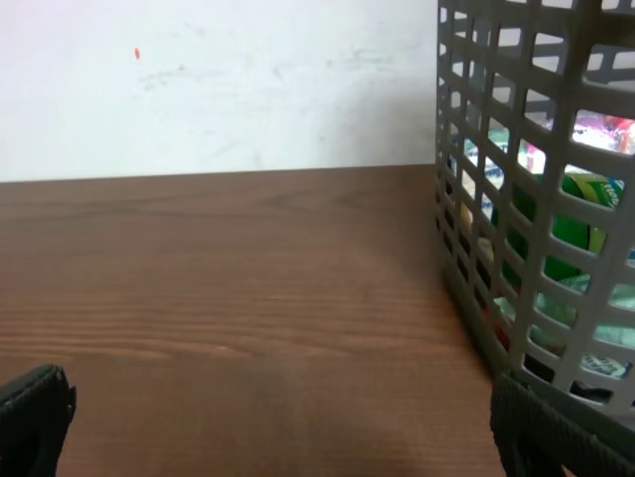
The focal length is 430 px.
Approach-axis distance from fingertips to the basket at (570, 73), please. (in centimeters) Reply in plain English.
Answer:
9.7 cm along the approach axis.
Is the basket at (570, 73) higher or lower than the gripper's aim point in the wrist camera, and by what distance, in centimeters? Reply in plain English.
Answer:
Moving 5.8 cm up aligns it.
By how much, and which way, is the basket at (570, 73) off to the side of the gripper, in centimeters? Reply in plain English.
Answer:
That's 10.8 cm right.
